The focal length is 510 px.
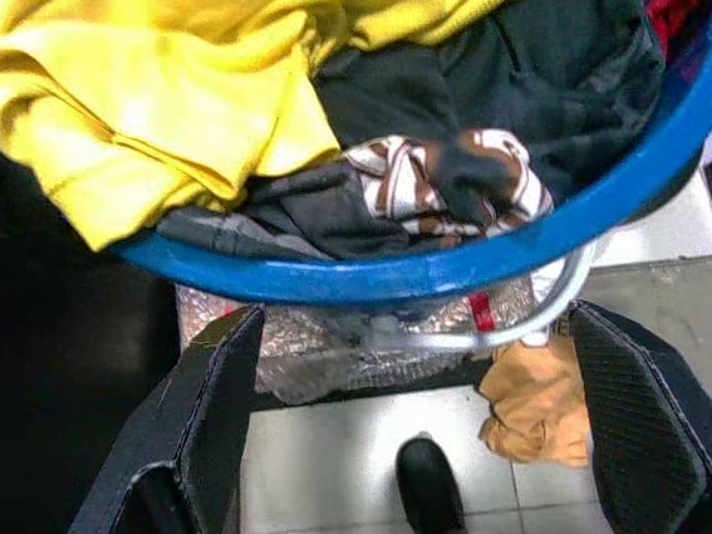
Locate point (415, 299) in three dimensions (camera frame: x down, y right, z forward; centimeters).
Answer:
(1.2, 2.1, 18.2)

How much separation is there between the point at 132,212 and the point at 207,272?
32 millimetres

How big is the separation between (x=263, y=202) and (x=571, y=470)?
0.624 metres

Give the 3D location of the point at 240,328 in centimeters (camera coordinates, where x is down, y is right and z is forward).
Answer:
(1.2, -2.2, 9.8)

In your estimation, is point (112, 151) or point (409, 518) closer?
point (112, 151)

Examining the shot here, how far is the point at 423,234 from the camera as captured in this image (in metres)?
0.189

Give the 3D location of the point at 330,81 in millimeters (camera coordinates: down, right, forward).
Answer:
(-76, -10, 208)

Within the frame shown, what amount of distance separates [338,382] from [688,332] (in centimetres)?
52.0

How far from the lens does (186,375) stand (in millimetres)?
82

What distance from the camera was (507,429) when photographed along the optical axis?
639 mm

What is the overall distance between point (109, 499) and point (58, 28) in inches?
6.06

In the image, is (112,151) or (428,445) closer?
(112,151)

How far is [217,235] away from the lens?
17.8cm

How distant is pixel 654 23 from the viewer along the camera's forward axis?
0.212m

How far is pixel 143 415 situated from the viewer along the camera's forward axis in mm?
76

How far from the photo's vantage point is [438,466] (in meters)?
0.650

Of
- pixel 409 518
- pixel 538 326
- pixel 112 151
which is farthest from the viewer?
pixel 409 518

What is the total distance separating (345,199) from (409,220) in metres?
0.025

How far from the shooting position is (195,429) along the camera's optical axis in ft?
0.240

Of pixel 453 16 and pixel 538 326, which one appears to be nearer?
pixel 453 16

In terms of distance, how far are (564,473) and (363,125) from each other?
0.613m

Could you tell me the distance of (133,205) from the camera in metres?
0.170

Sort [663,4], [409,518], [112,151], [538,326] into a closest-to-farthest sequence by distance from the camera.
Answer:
[112,151] → [663,4] → [538,326] → [409,518]
